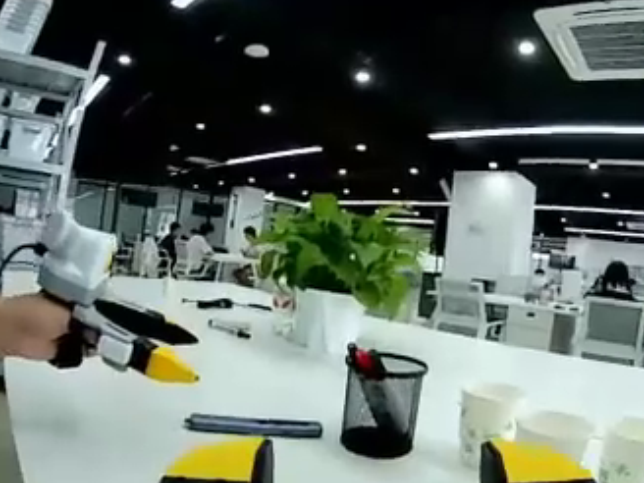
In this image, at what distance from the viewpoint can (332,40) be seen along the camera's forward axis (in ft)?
10.576

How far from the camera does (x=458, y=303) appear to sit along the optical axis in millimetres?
3451

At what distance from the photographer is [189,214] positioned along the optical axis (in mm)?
5393

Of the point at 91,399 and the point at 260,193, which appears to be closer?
the point at 91,399

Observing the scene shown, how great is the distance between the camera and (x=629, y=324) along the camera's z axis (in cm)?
210.2

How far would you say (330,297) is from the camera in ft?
2.747

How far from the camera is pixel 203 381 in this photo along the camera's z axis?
0.563 m

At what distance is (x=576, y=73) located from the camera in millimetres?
2418

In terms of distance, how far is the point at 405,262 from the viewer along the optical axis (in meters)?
0.854

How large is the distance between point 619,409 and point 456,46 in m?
3.134

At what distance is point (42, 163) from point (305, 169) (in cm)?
373.1

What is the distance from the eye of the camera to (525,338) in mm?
2996

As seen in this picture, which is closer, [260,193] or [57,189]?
[57,189]

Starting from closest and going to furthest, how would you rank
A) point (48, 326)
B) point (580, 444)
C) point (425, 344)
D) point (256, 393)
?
point (580, 444)
point (48, 326)
point (256, 393)
point (425, 344)

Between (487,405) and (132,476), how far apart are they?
1.100ft

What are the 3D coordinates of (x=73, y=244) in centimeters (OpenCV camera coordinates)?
(-23.2, 0.0, 33.5)

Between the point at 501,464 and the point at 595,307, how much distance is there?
2.815 metres

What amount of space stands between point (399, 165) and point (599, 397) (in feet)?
15.522

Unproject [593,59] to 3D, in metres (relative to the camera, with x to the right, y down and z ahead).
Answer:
(1.800, -1.269, 2.160)

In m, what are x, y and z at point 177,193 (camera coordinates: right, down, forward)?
(-1.973, -0.661, 5.381)

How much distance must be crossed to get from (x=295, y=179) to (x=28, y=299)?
16.776 ft

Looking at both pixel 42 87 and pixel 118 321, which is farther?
pixel 42 87

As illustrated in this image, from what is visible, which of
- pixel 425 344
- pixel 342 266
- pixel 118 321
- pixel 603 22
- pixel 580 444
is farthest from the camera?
pixel 603 22
